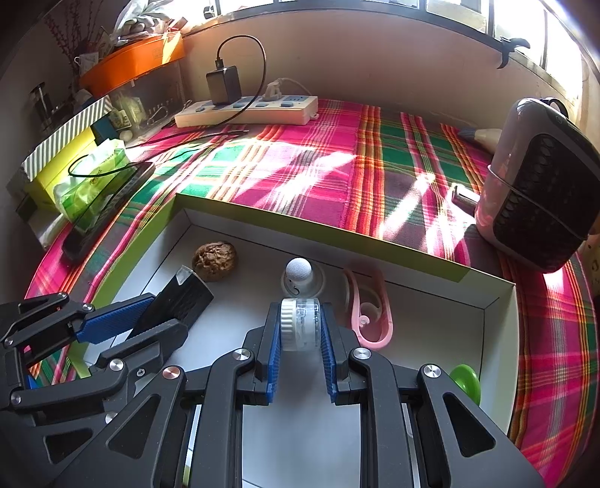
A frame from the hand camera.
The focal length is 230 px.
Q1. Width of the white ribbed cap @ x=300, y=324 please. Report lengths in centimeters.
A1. About 1.8 cm across.

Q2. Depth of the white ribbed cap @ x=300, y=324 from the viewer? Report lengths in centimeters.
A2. Its depth is about 10.1 cm.

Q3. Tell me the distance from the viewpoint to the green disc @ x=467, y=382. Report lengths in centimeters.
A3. Roughly 7.7 cm.

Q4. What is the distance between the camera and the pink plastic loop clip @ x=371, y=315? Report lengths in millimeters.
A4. Approximately 116 mm.

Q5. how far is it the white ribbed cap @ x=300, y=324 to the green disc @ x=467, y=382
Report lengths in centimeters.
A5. Straight line: 9.1 cm.

